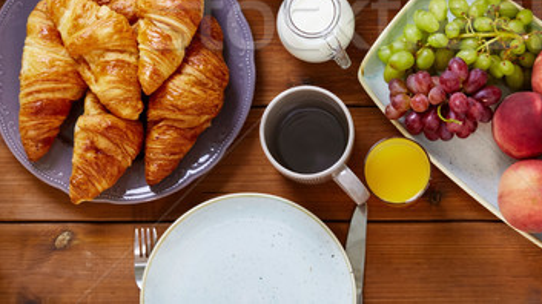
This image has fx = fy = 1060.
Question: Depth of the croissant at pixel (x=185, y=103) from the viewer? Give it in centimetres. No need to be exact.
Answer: About 94 centimetres.

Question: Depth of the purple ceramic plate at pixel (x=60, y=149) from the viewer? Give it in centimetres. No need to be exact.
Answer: About 98 centimetres.

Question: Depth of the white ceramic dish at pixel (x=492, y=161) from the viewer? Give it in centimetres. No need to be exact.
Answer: About 99 centimetres.

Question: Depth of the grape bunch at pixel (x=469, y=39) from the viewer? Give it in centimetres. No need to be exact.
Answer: About 97 centimetres.

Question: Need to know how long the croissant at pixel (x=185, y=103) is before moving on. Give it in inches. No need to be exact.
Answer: About 6 inches.

